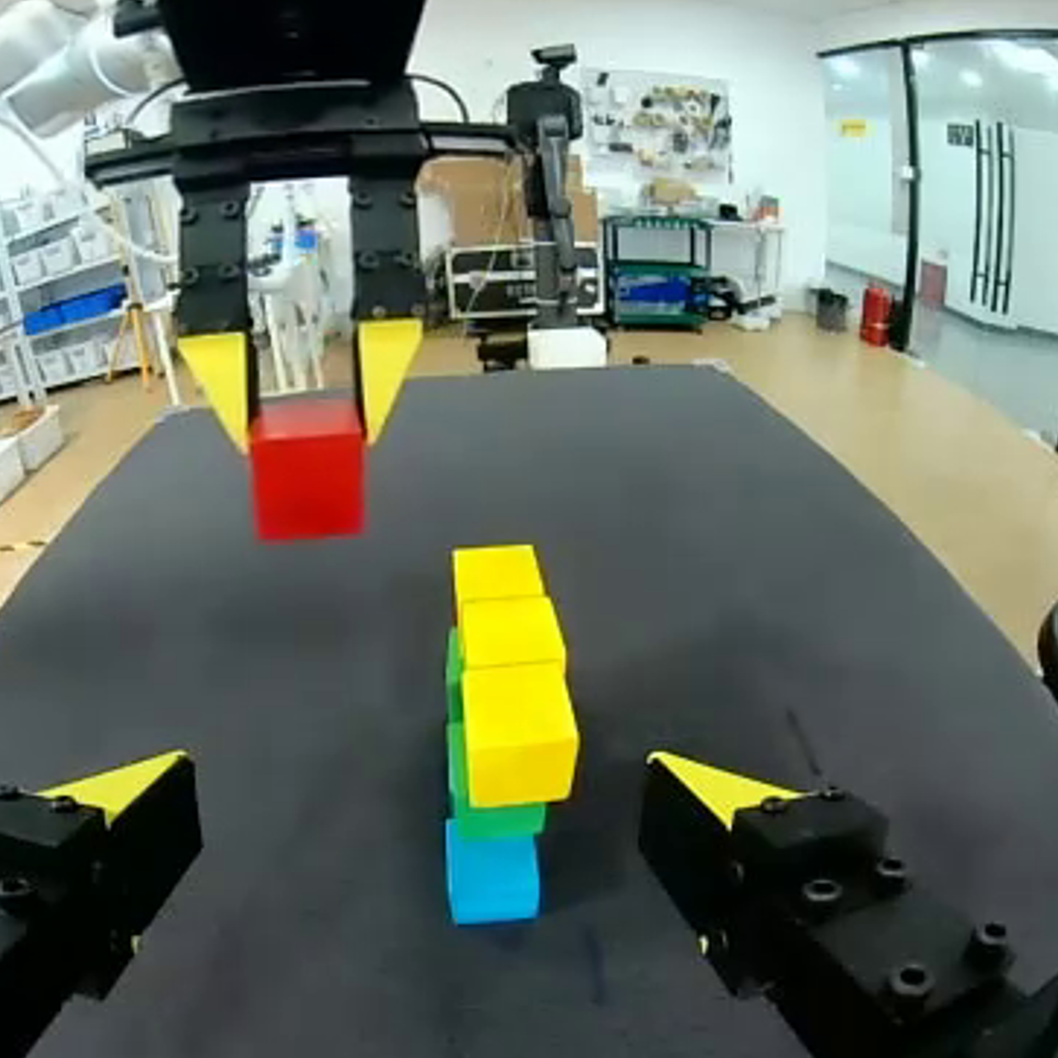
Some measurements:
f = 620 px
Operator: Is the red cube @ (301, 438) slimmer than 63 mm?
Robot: yes
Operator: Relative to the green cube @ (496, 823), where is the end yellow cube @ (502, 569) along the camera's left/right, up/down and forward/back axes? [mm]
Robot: right 4 mm, up 81 mm and forward 35 mm
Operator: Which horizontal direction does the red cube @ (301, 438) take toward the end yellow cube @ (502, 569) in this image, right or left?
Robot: right
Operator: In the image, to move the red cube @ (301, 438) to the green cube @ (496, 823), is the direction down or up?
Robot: down
